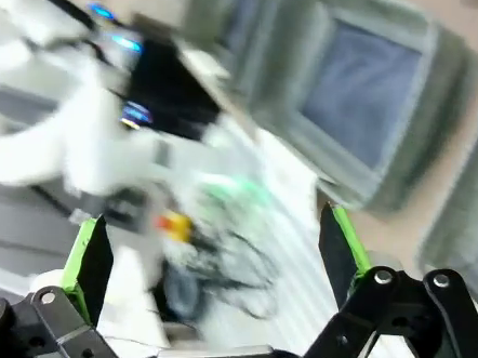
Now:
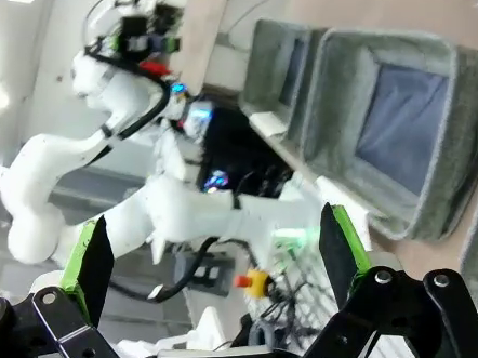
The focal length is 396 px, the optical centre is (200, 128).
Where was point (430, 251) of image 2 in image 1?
[378, 223]
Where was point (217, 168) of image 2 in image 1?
[135, 101]
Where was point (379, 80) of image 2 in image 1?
[335, 39]
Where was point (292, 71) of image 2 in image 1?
[237, 14]
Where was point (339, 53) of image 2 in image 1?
[297, 3]
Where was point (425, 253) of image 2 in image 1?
[372, 224]
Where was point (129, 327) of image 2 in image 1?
[40, 257]
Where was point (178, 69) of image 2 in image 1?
out of view
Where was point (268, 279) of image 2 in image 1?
[191, 224]
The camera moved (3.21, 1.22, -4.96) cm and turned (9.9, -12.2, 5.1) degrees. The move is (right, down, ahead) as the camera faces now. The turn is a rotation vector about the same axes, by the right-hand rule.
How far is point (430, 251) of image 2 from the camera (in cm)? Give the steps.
Match in image 1: (378, 223)
Lens distortion: too large to triangulate
Depth ≈ 41.9 cm
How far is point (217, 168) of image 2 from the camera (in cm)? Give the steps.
Match in image 1: (135, 101)
Lens distortion: small
With the camera's turn undone = (135, 101) rotated by (-9.9, 12.2, -5.1) degrees = (221, 172)
Parallax in x = 221 - 217 = 4 px, too small to triangulate
Depth ≈ 259.4 cm
